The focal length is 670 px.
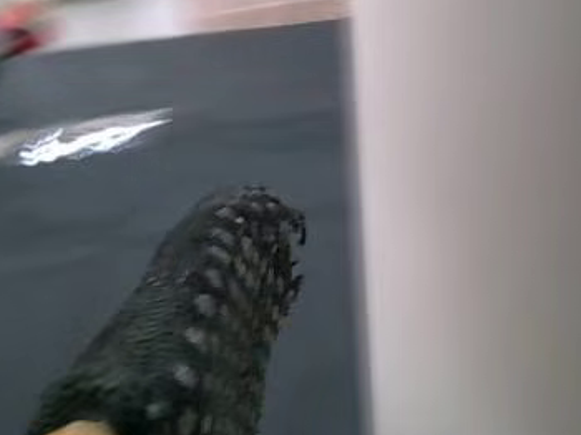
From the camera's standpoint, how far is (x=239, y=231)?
8.1 centimetres

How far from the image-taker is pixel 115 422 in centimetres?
6.2

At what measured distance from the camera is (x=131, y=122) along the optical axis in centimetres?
50.4

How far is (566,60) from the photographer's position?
5.3 centimetres

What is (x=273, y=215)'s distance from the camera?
0.09m

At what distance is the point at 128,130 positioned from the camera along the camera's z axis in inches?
19.33

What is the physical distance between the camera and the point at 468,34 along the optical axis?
0.06 meters

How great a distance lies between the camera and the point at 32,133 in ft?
1.65

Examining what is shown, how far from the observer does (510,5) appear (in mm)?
56
